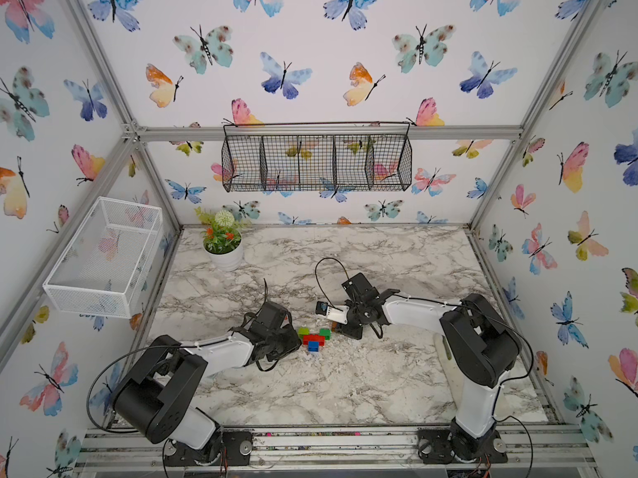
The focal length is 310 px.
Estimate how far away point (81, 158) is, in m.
0.784
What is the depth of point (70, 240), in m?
0.655
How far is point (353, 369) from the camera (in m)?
0.881
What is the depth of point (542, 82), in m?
0.854
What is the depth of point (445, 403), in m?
0.825
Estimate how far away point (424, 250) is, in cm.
116.4
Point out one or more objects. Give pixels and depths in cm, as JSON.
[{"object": "white flower pot", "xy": [227, 261], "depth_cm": 104.6}, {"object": "green artificial plant", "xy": [222, 234], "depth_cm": 98.8}, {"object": "black wire basket", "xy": [321, 155], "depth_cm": 99.0}, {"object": "aluminium base rail", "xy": [535, 446], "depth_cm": 77.0}, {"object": "white mesh basket", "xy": [109, 258], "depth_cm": 88.4}]
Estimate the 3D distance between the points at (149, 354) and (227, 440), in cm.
41.3
